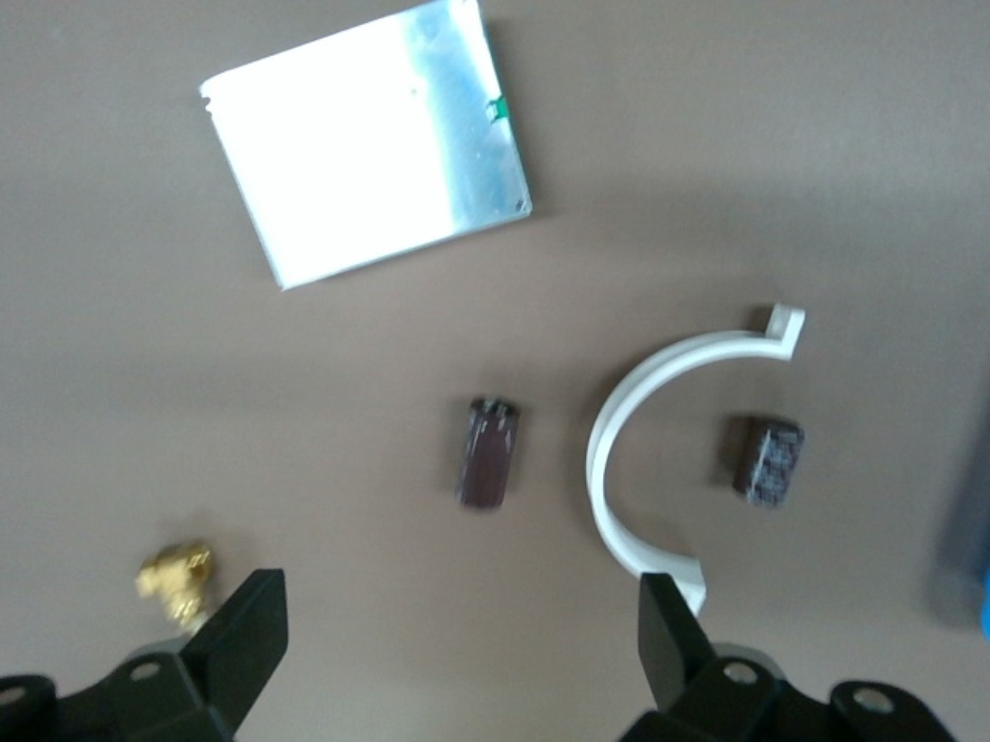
Question: The white curved clip sits on which side of the fingers, left or right?
Answer: right

Question: How far across, left or right, is the dark brown electrolytic capacitor near (492, 421) from the jaws? Answer in mm.
Answer: right by 6

Question: distance from camera to the white curved clip? Answer in mm. Just the number.
Answer: 319

Question: how much further does the gripper need to advance to be level with the dark brown electrolytic capacitor near (492, 421)
Answer in mm. Just the number.
Answer: 175

